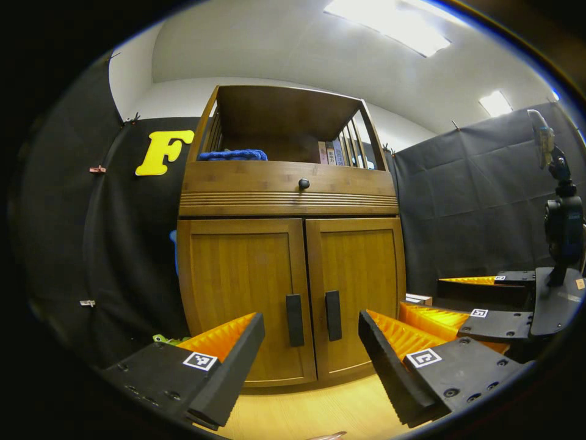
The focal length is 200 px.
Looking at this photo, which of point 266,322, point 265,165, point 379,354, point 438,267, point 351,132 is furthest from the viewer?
point 438,267

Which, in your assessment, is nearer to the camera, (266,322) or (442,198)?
(266,322)

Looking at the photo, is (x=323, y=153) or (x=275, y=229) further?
(x=323, y=153)

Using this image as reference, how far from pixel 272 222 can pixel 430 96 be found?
112.88 inches

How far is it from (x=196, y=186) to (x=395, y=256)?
55.2 centimetres

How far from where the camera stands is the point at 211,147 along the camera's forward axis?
2.149 ft

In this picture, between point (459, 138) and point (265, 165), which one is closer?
point (265, 165)

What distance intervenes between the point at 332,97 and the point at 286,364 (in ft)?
3.509

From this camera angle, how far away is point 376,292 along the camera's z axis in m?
0.447

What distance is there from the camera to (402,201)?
4.318 ft

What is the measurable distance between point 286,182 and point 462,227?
110.8 cm

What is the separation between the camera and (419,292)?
40.98 inches

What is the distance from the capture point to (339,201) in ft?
1.559

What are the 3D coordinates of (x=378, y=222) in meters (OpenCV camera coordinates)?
(0.226, 0.008, 0.484)

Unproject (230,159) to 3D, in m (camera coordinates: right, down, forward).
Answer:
(-0.178, -0.191, 0.508)

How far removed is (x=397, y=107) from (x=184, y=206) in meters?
2.925

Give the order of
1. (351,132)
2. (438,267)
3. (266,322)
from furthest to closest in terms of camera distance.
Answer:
(438,267) > (351,132) > (266,322)

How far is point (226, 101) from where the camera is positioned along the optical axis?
0.663 m

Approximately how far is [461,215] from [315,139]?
1.017 metres

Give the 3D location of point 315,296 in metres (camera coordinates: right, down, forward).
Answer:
(0.049, 0.200, 0.415)

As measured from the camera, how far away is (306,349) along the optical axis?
0.382m

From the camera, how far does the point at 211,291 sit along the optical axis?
1.216 ft

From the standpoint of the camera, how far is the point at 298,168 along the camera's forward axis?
0.485m
